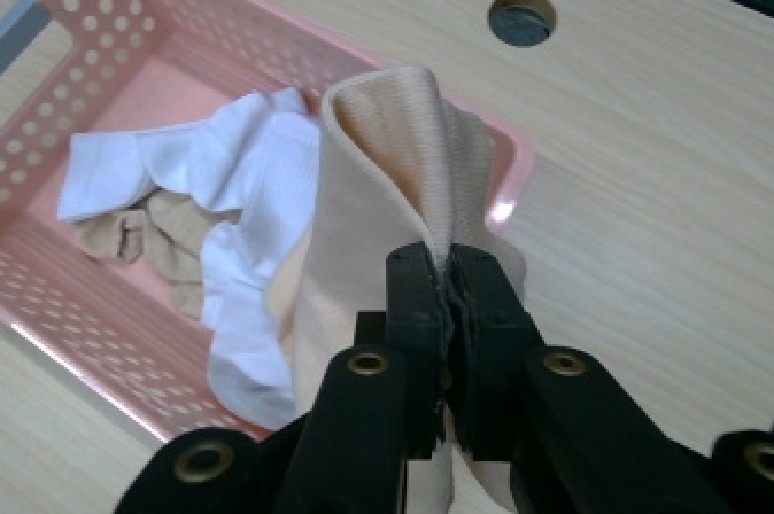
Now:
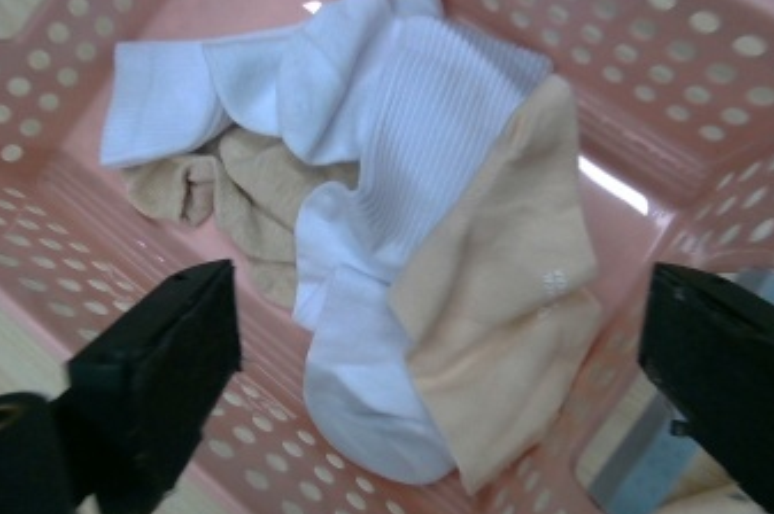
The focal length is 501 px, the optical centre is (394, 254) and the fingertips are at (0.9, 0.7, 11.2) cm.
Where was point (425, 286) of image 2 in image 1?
[285, 286]
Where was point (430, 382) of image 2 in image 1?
[296, 357]
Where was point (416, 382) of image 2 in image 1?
[286, 359]
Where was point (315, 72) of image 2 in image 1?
[213, 150]
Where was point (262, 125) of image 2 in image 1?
[178, 187]
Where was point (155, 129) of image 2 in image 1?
[99, 193]
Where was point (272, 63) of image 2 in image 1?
[184, 145]
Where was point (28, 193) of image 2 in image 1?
out of view
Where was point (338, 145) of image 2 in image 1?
[230, 198]
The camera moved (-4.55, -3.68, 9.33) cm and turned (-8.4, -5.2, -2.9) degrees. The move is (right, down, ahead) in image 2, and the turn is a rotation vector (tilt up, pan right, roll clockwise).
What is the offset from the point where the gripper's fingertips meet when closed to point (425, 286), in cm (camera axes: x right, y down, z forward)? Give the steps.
In image 1: (285, 286)
Lens distortion: small
Without the rotation = (285, 286) rotated by (8.4, 5.2, 2.9) degrees = (332, 208)
Shift in x = 332 - 425 = -93 px
Pixels from centre = 332 - 394 = -62 px
Depth = (focal length * move right - pixels from centre * move ahead) / shift = (501 * (-4.55) - (-62) * 9.33) / (-93) = (-2279.55 - (-578.46)) / (-93) = -1701.09 / (-93) = 18.3 cm
Right of the camera = (x - centre x) * depth / focal length = (425 - 394) * 18.3 / 501 = 1.1 cm
Down from the camera = (y - centre y) * depth / focal length = (286 - 254) * 18.3 / 501 = 1.2 cm
Offset = (right, down, depth) - fingertips = (1.1, 1.2, 18.3) - (0.9, 0.7, 11.2) = (0.2, 0.5, 7.1) cm
Between the fingers? no
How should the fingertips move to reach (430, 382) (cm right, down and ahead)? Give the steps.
In image 1: (296, 357)
Lens distortion: small
Without the rotation = (296, 357) rotated by (8.4, 5.2, 2.9) degrees = (341, 278)
Shift in y = 278 - 382 = -104 px
Pixels from centre = 278 - 254 = 24 px
Depth = (focal length * move down - pixels from centre * move ahead) / shift = (501 * (-3.68) - 24 * 9.33) / (-104) = (-1843.68 - 223.92) / (-104) = -2067.6 / (-104) = 19.9 cm
Right of the camera = (x - centre x) * depth / focal length = (430 - 394) * 19.9 / 501 = 1.4 cm
Down from the camera = (y - centre y) * depth / focal length = (382 - 254) * 19.9 / 501 = 5.1 cm
Offset = (right, down, depth) - fingertips = (1.4, 5.1, 19.9) - (0.9, 0.7, 11.2) = (0.5, 4.4, 8.7) cm
Between the fingers? no
